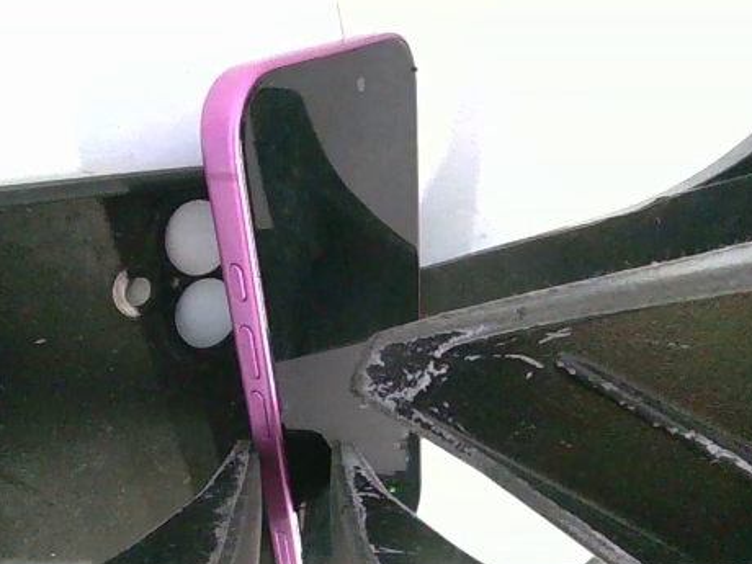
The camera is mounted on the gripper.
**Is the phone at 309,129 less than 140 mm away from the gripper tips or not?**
yes

